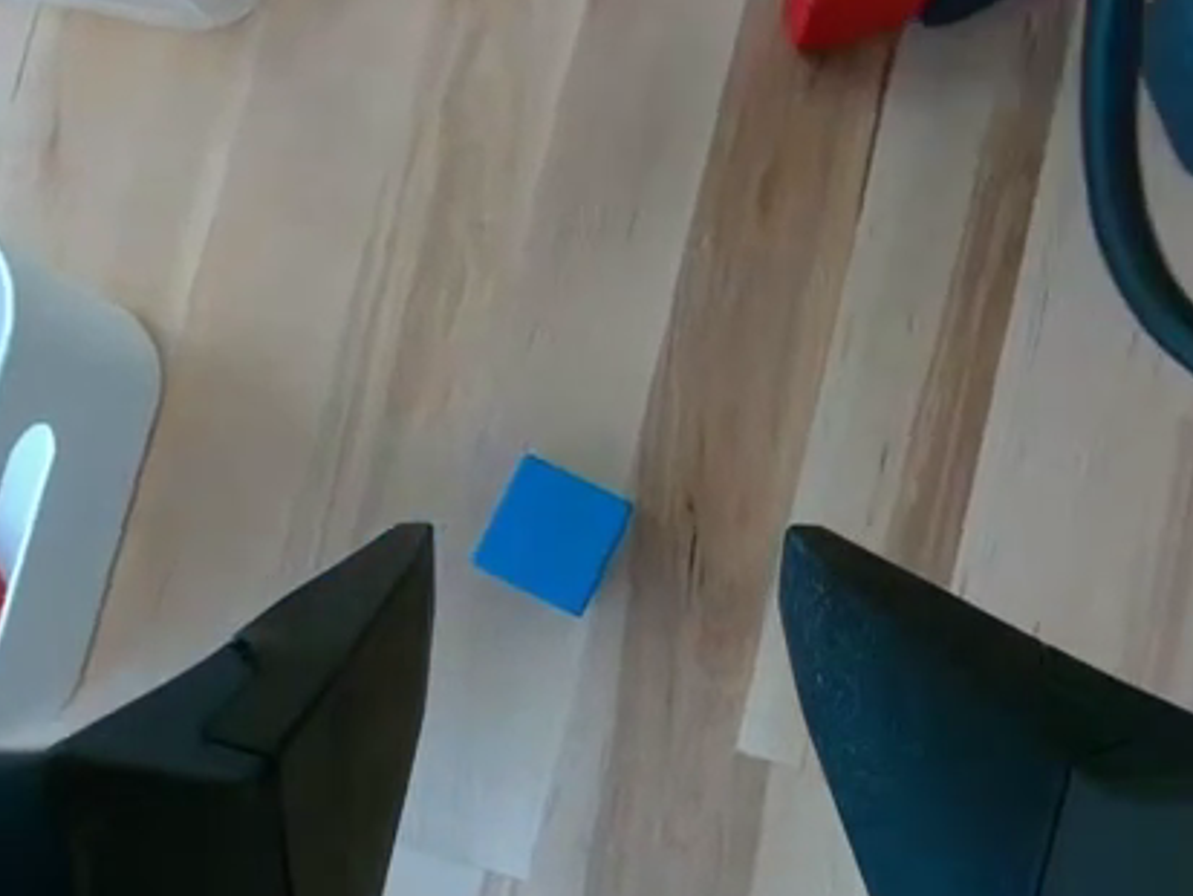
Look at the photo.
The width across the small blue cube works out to 3 centimeters.
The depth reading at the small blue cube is 23 centimeters.
